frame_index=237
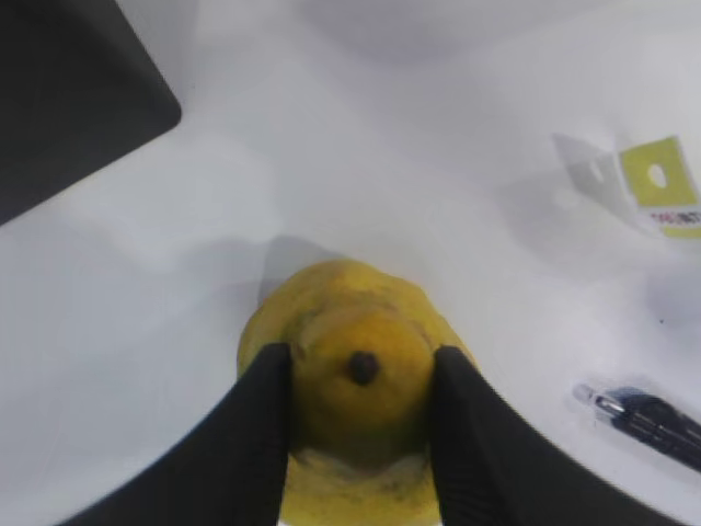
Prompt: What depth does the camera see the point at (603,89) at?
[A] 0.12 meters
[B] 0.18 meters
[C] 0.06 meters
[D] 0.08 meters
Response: [B] 0.18 meters

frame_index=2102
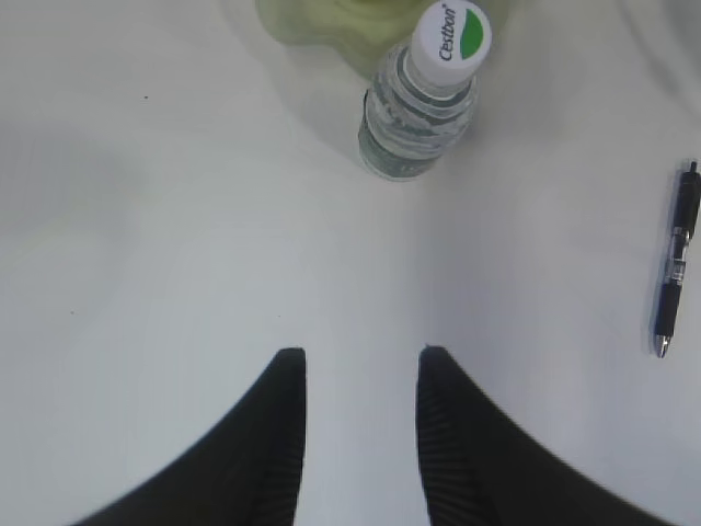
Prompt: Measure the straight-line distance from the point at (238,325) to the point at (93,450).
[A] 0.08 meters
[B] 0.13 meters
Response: [B] 0.13 meters

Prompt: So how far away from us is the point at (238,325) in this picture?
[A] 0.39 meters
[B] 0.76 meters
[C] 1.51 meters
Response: [A] 0.39 meters

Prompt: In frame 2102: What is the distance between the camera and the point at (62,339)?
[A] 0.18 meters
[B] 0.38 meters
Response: [B] 0.38 meters

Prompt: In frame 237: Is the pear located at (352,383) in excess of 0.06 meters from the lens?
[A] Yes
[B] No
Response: [A] Yes

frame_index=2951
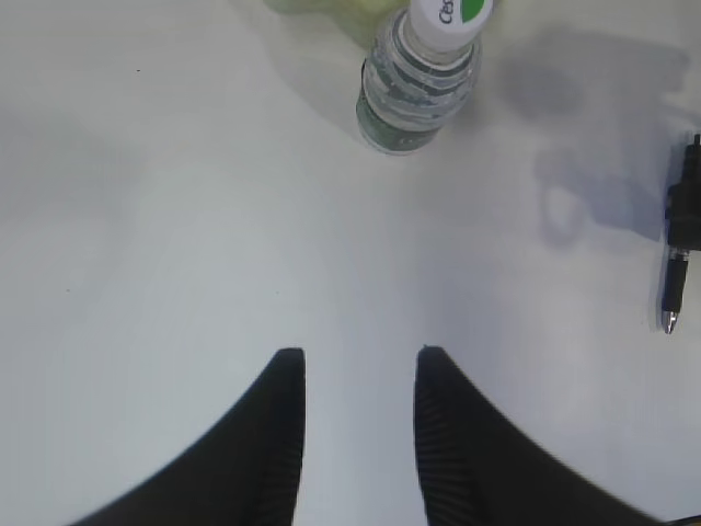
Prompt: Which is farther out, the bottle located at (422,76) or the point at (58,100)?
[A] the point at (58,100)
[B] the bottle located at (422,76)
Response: [A] the point at (58,100)

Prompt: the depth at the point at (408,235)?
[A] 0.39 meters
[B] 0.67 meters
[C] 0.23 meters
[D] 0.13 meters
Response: [A] 0.39 meters

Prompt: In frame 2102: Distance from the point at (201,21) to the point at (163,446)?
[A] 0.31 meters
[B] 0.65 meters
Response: [A] 0.31 meters

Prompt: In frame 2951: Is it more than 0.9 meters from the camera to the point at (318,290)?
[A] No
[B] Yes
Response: [A] No

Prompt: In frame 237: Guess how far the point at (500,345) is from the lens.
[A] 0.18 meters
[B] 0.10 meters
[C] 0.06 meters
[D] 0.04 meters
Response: [A] 0.18 meters

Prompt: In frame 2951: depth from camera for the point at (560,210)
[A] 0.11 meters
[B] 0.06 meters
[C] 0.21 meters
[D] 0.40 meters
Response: [D] 0.40 meters

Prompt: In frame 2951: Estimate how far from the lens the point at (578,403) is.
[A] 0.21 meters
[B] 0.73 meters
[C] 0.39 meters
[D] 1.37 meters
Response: [C] 0.39 meters

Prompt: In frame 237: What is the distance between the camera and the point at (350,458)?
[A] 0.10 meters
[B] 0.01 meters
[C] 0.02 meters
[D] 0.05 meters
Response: [A] 0.10 meters

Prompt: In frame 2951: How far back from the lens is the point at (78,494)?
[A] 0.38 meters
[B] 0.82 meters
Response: [A] 0.38 meters

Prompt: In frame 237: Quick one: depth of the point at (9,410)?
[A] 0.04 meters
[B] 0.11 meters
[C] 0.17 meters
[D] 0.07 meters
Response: [C] 0.17 meters

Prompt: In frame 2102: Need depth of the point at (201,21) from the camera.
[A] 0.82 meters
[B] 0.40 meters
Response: [B] 0.40 meters

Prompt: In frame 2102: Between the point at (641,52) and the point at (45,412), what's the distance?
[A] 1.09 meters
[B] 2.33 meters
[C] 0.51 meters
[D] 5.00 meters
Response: [C] 0.51 meters

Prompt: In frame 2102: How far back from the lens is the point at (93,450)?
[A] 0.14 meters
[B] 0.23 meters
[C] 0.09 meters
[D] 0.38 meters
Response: [D] 0.38 meters

